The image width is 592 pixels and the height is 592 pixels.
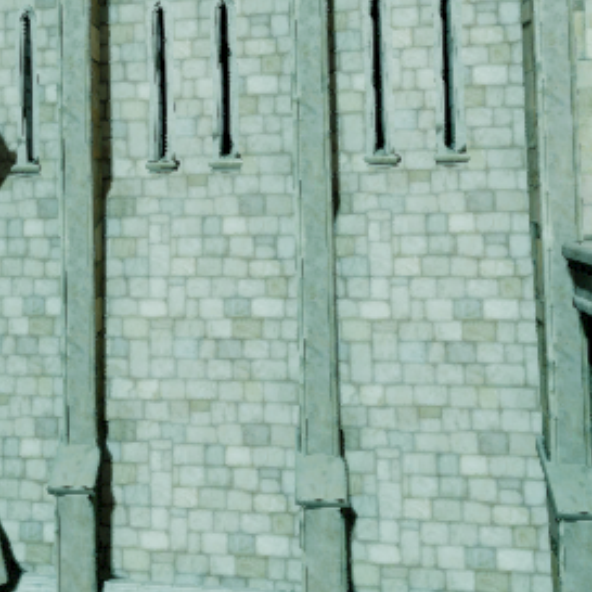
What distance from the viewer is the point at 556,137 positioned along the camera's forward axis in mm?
9501

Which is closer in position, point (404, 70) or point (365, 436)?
point (404, 70)

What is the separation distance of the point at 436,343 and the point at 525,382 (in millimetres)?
1243

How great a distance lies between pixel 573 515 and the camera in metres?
9.85

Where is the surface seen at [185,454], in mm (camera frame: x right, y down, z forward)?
(-1658, 2208, 10555)

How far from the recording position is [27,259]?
1029 centimetres

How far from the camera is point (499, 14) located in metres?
9.75

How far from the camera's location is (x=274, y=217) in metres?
10.2

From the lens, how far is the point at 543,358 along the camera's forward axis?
1018cm

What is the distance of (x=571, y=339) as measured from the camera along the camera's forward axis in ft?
32.7

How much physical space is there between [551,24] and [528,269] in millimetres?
3328

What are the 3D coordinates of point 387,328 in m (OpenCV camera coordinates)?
(1.22, 0.37, 10.36)

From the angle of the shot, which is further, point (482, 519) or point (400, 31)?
point (482, 519)

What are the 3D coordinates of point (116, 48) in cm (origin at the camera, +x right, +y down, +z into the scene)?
(-272, -374, 981)

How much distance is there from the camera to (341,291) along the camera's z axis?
10318 millimetres

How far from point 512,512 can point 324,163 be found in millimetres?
5282

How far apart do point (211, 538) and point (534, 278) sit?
5.80 meters

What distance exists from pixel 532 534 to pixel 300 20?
7.55 m

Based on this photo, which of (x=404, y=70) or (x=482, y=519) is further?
(x=482, y=519)

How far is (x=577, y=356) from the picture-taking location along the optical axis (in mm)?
10001

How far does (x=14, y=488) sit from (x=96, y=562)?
1.66m
